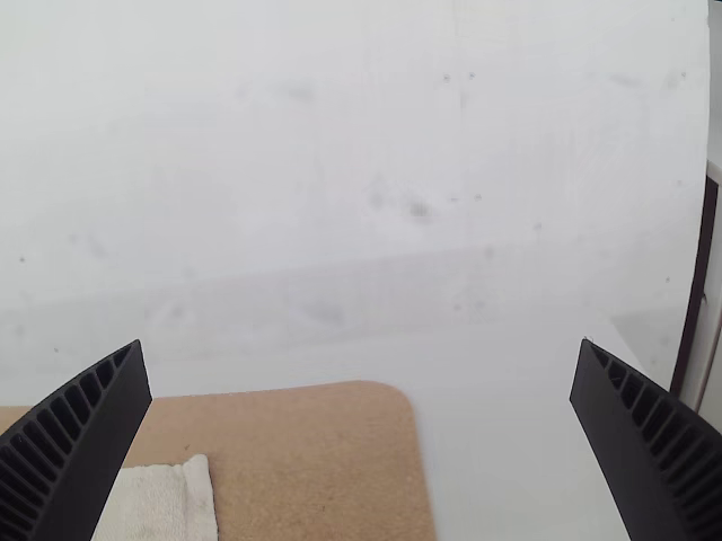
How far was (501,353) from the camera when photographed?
0.468 meters

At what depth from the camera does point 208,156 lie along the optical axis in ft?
2.371

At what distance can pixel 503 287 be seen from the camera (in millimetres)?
843

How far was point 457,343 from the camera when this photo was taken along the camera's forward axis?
487 millimetres

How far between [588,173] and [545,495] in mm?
549

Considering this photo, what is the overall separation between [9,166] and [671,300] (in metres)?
1.016

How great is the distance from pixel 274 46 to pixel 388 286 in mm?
352

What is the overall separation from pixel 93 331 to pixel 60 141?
30.2cm

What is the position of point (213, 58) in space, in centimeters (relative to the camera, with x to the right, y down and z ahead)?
(-18.1, -26.3, 66.0)

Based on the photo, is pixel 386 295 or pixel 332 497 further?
pixel 386 295

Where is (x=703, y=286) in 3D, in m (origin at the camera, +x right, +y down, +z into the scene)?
(0.563, 0.005, 0.908)

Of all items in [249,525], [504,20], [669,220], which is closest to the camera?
[249,525]

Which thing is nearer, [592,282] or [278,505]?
[278,505]

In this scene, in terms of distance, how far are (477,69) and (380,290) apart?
0.320 metres

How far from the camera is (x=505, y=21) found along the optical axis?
0.665 meters

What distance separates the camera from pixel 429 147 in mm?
739

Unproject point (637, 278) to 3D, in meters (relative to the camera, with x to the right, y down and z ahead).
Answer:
(0.407, -0.008, 0.865)

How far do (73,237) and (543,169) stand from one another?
2.087 feet

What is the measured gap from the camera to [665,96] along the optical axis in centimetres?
72.7

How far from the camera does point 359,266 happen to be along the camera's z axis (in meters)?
0.815

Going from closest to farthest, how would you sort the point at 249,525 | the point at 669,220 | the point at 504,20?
the point at 249,525 < the point at 504,20 < the point at 669,220

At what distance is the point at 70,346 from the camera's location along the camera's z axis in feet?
2.827

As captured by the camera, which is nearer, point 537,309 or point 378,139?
point 378,139
